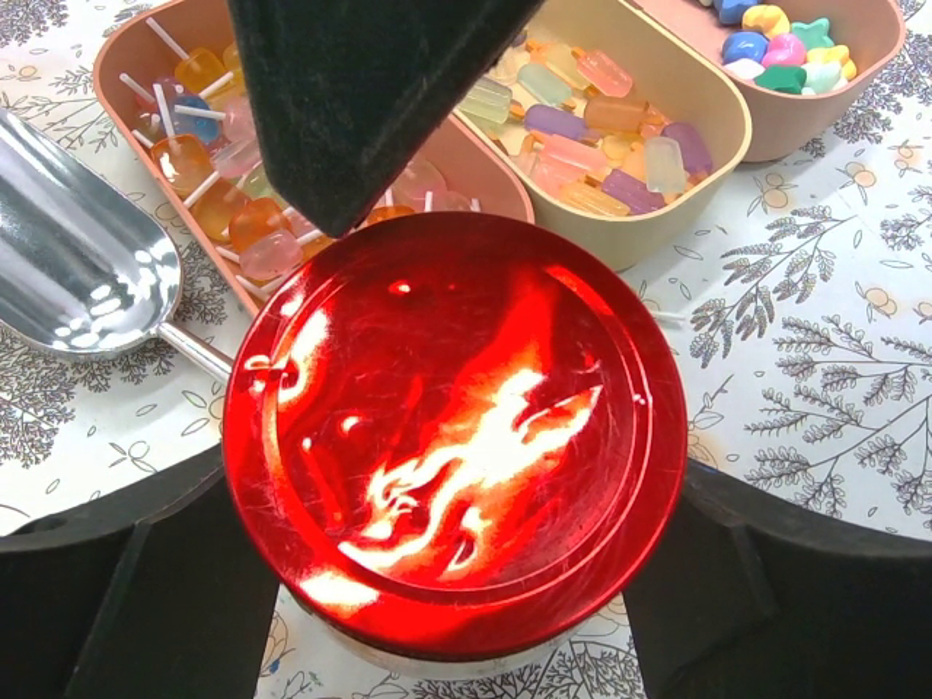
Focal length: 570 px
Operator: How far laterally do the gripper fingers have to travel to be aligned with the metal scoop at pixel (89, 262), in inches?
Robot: left 5.2 in
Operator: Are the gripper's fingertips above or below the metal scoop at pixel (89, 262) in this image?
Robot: below
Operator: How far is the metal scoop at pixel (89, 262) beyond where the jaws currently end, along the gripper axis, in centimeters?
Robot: 7.4 cm
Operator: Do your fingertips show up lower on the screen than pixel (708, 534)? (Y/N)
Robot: N
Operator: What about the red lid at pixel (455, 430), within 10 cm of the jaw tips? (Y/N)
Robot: Y
